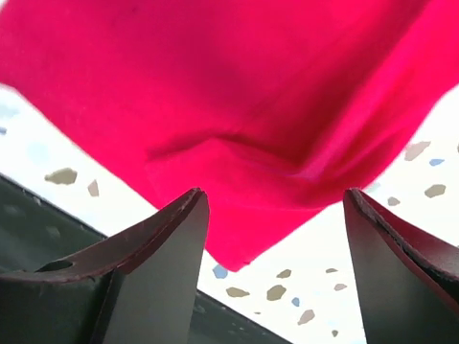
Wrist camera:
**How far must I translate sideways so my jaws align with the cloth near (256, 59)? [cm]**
left 1.1 centimeters

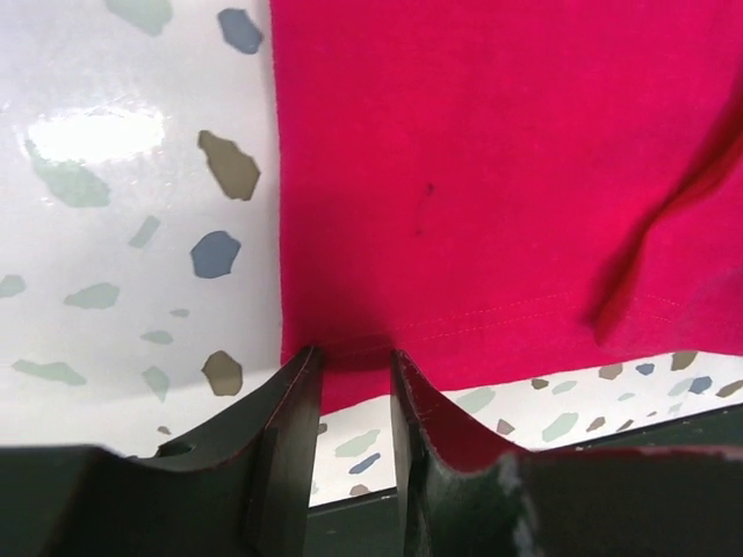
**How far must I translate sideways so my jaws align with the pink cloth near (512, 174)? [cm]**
right 4.7 centimeters

